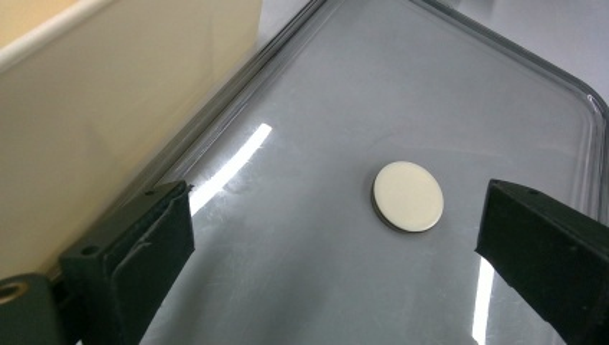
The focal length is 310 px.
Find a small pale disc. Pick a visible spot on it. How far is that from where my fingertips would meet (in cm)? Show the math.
Where the fingertips would meet: at (331, 193), depth ≈ 11.4 cm
Small pale disc: at (405, 196), depth ≈ 14.7 cm
Ahead = object depth - fingertip depth = 14.7 - 11.4 = 3.3 cm
Right of the fingertips ≈ 3.8 cm
Down from the fingertips ≈ 0.4 cm
Straight-line distance = sqrt(ahead^2 + right^2 + down^2) = sqrt(3.3^2 + 3.8^2 + 0.4^2) = 5.0 cm
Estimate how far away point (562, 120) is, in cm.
19.8
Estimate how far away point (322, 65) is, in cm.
17.6
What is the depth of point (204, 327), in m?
0.113
